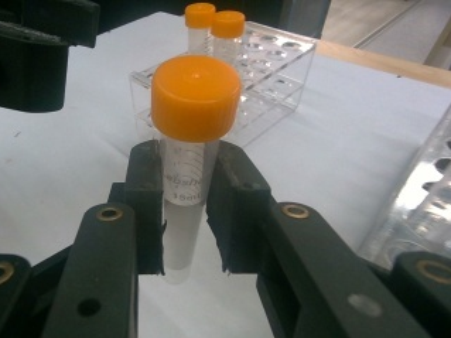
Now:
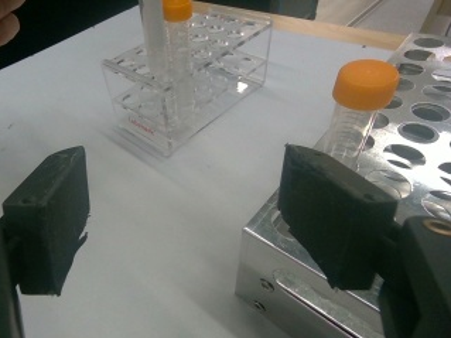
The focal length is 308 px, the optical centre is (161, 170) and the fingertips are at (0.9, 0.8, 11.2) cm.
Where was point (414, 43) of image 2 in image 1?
out of view
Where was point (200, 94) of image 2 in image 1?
[235, 117]
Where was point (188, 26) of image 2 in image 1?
[234, 43]
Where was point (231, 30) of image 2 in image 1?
[270, 50]
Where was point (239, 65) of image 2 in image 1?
[274, 88]
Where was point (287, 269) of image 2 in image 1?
out of view
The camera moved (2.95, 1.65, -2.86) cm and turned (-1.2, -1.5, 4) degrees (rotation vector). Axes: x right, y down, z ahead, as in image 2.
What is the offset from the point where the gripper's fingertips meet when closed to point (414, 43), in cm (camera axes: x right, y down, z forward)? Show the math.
Match in image 1: out of view, so can't triangulate
Depth ≈ 23.6 cm
Right of the camera ≈ 19.6 cm
Down from the camera ≈ -9.9 cm
From the fingertips = (right, down, depth) - fingertips = (19.6, -9.9, 23.6) - (0.9, 0.8, 11.2) = (18.7, -10.7, 12.4) cm
Between the fingers? no
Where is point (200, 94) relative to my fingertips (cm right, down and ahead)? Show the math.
Match in image 1: (235, 117)
Lens distortion: small
With the camera's turn undone = (235, 117) rotated by (1.2, 1.5, -4) degrees = (240, 105)
Disparity in x = 240 - 200 = 40 px
Pixels from centre = 240 - 161 = 79 px
Depth = (focal length × move right - pixels from centre × move ahead) / disparity = (308 × 2.95 - 79 × (-2.86)) / 40 = (908.6 - (-225.94)) / 40 = 1134.54 / 40 = 28.4 cm
Right of the camera = (x - centre x) × depth / focal length = (200 - 161) × 28.4 / 308 = 3.6 cm
Down from the camera = (y - centre y) × depth / focal length = (94 - 170) × 28.4 / 308 = -7.0 cm
From the fingertips = (right, down, depth) - fingertips = (3.6, -7.0, 28.4) - (0.9, 0.8, 11.2) = (2.7, -7.8, 17.2) cm
Between the fingers? no
